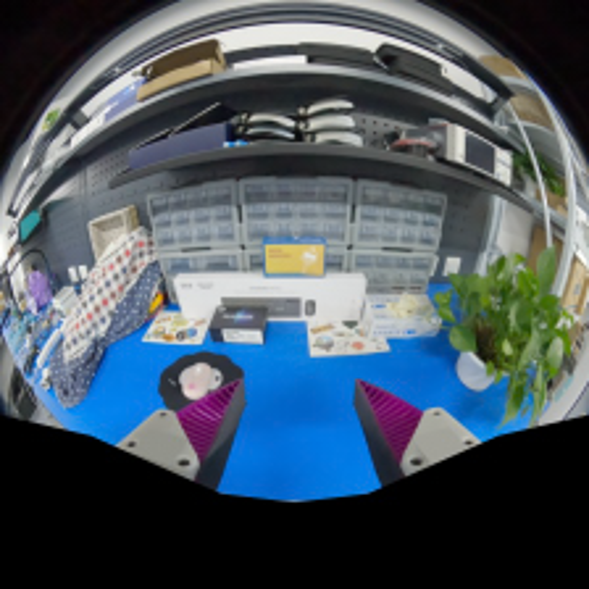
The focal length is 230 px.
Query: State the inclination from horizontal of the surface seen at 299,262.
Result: 89°
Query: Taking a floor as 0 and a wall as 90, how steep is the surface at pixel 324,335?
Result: 0°
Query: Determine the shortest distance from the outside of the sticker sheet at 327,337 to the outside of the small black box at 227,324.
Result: 110 mm
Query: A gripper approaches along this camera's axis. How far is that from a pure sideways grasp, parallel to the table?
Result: 32°
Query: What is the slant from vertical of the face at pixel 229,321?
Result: 86°
